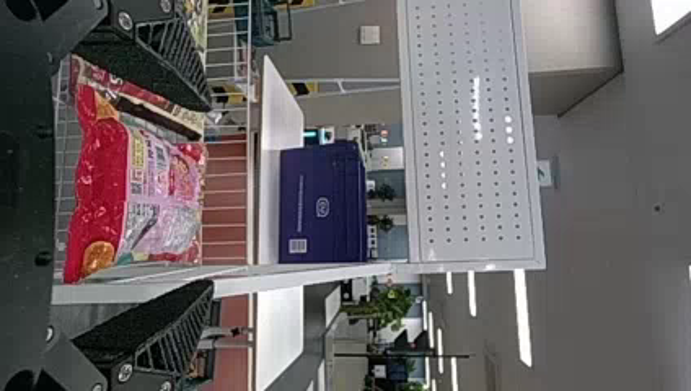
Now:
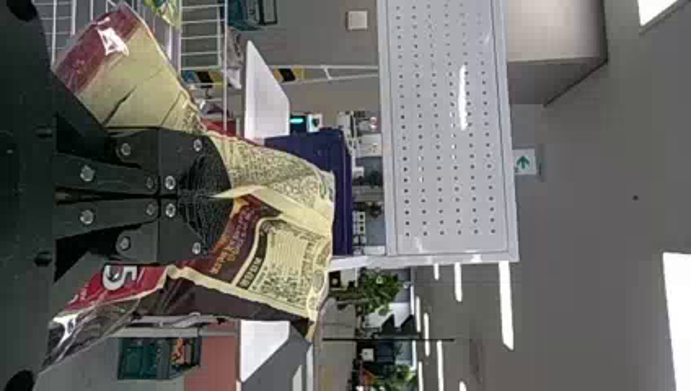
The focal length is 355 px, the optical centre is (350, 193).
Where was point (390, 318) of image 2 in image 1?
[403, 333]
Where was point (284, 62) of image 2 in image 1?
[298, 77]
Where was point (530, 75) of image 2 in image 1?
[543, 86]
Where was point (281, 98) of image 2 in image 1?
[295, 111]
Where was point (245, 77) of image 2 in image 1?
[261, 90]
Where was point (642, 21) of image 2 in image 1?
[658, 31]
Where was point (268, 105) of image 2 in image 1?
[283, 117]
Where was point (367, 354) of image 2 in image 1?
[379, 370]
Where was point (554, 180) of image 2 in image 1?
[570, 191]
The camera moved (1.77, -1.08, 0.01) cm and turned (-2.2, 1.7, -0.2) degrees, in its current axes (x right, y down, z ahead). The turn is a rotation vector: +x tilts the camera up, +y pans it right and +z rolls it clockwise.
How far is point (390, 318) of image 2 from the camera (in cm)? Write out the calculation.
In image 1: (403, 333)
Lens distortion: small
Without the rotation = (403, 333) rotated by (2.2, -1.7, 0.2) degrees = (391, 317)
Parallax in x = 391 - 390 = 1 px, too small to triangulate
Depth ~ 729.6 cm
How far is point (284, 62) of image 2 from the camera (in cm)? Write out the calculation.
In image 1: (298, 77)
Lens distortion: small
Without the rotation = (298, 77) rotated by (2.2, -1.7, 0.2) degrees = (287, 61)
Parallax in x = 287 - 284 = 3 px, too small to triangulate
Depth ~ 236.6 cm
